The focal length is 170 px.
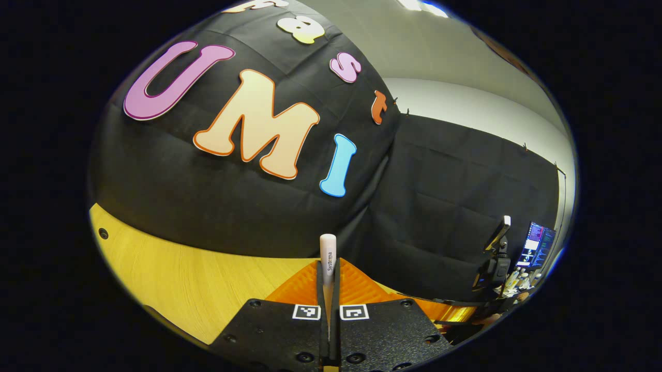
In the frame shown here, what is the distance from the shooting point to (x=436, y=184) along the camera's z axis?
787 mm

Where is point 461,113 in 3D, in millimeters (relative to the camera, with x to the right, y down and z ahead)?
(979, -668, 829)

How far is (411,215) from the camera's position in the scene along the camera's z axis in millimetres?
832

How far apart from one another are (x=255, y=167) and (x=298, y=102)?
27.7cm

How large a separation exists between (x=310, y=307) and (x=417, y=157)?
1.007m

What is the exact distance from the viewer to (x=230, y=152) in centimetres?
36.5

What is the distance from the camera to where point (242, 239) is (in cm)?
45.7

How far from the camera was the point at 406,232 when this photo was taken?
83.3cm

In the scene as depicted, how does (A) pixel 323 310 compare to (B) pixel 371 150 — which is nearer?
(A) pixel 323 310

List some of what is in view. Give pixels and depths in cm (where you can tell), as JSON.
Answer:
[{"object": "stand", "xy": [497, 243]}, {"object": "lit screen", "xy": [538, 245]}, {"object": "white toothbrush", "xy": [328, 256], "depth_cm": 12.2}]

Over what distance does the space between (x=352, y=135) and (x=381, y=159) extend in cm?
32.4

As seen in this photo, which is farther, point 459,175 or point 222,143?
point 459,175

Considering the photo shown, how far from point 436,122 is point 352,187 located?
754 mm

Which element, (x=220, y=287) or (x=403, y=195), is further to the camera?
(x=403, y=195)

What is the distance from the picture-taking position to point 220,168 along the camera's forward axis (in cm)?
36.0

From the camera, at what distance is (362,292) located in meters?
0.082

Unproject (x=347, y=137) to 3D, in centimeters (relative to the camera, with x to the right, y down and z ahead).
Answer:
(6.9, -26.7, 68.6)

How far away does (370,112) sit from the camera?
2.472ft
